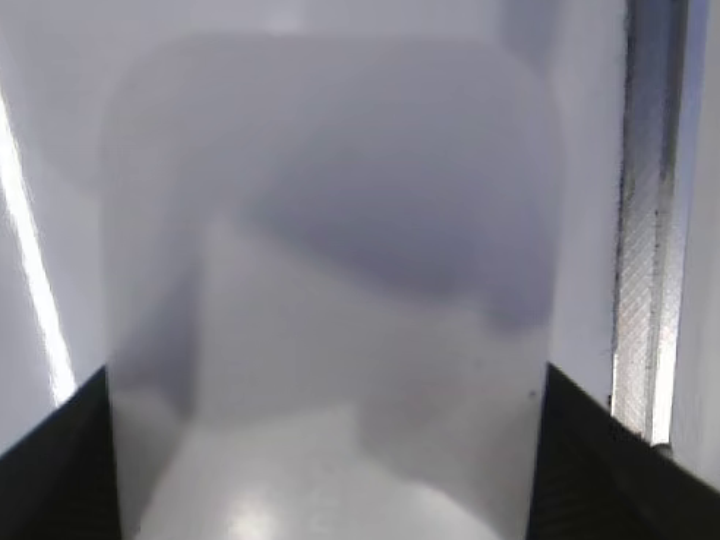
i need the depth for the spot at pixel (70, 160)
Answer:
21.8 centimeters.
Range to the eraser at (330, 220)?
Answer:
10.2 centimeters.
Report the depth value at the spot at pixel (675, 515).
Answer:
7.6 centimeters.
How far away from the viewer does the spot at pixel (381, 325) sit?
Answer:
10.6 centimeters.
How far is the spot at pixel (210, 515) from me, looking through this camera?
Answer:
11.3 centimeters.
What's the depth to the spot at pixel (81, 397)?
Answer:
10.0 centimeters.
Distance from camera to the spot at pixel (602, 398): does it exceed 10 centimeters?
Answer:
Yep.
